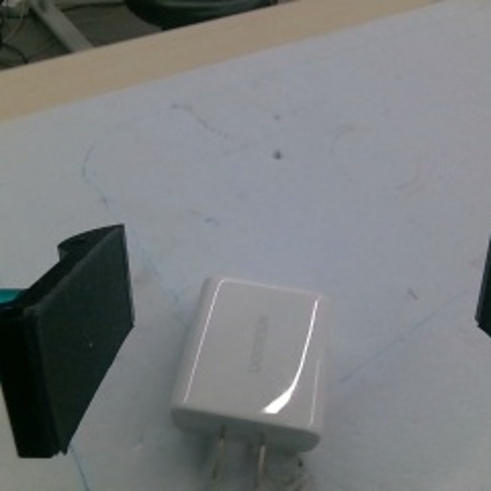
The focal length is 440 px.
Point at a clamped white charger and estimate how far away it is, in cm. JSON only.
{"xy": [248, 383], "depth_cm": 13.3}
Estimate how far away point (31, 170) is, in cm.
21.6
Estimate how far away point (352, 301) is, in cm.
18.7
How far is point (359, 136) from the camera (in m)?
0.257
